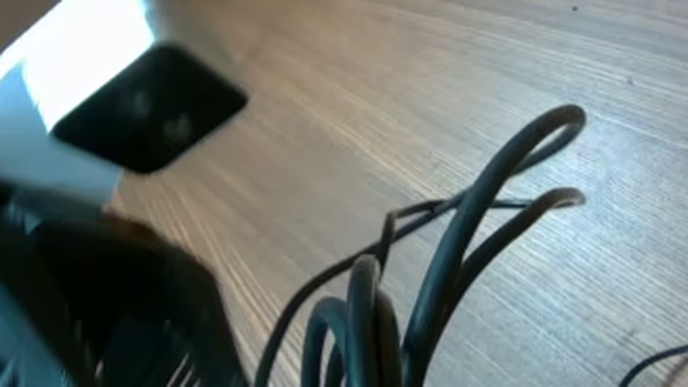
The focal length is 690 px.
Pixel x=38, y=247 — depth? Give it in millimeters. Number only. 182
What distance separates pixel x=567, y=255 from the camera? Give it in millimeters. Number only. 364
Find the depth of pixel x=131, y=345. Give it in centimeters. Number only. 21.2
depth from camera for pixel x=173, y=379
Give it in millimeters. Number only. 206
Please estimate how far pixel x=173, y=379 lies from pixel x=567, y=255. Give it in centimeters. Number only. 23.6
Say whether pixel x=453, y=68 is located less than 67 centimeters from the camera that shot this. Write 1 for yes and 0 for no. 1
